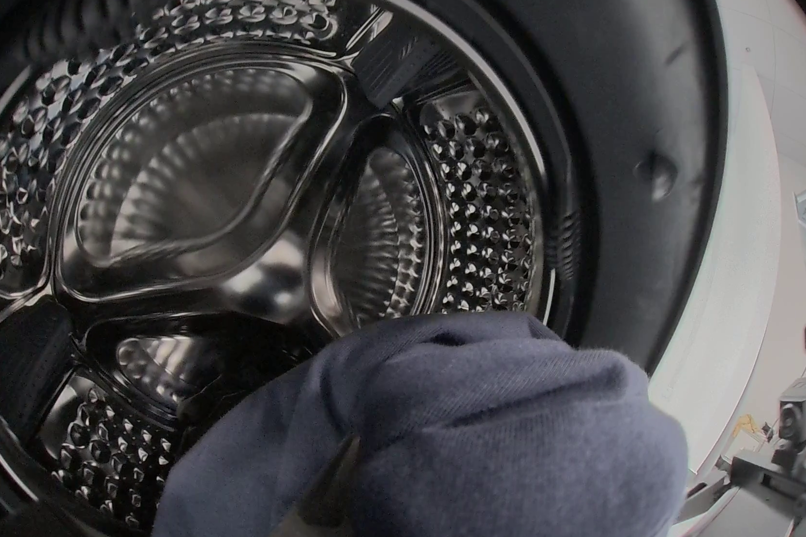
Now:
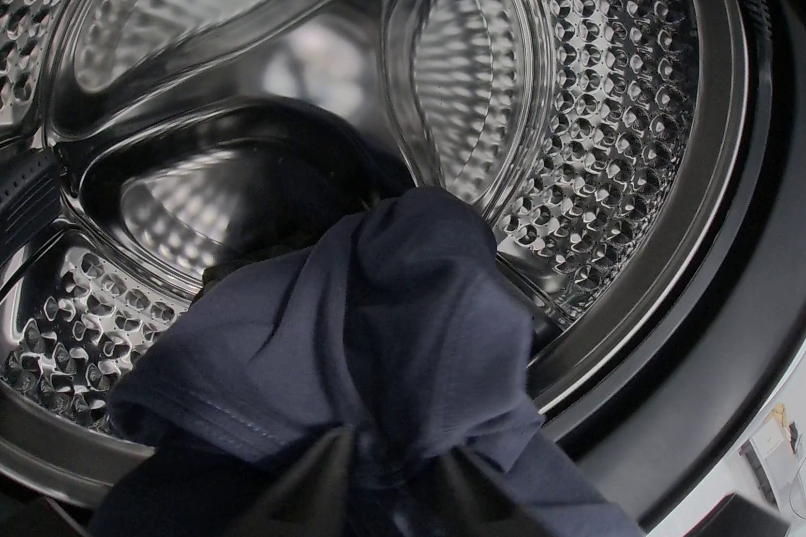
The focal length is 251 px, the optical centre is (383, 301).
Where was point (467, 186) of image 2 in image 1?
hidden
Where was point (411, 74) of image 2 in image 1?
[330, 278]
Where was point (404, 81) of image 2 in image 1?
[326, 283]
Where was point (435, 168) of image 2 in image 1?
[354, 332]
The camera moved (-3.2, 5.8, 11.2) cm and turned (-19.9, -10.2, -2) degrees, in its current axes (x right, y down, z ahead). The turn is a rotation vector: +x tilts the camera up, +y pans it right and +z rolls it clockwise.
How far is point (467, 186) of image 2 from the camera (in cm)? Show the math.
Same point in image 1: hidden, so can't triangulate
Depth by eye ≈ 27.6 cm
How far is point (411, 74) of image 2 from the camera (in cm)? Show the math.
Same point in image 1: (330, 278)
Lens distortion: too large to triangulate
Depth by eye ≈ 16.2 cm
